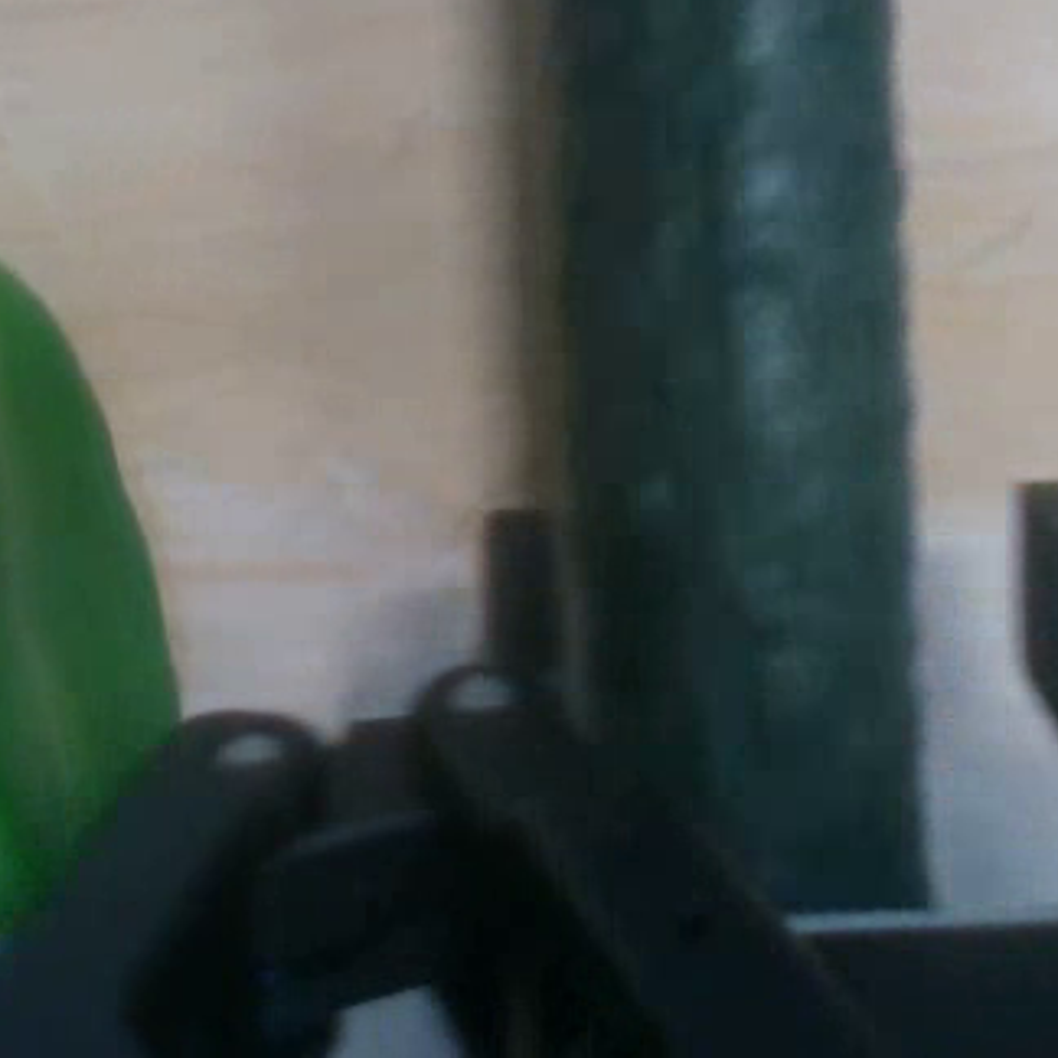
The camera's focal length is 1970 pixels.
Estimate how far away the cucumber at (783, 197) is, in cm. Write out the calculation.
Actual size ≈ 3.1 cm
Edge pixels: (561, 207), (903, 192)
Apparent size = √((903 − 561)² + (207 − 192)²) = 342 px
Depth = focal length × actual size / apparent size = 1970 × 3.1 / 342 = 17.9 cm
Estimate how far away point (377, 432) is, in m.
0.24
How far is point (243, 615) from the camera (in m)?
0.23
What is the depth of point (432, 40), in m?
0.24
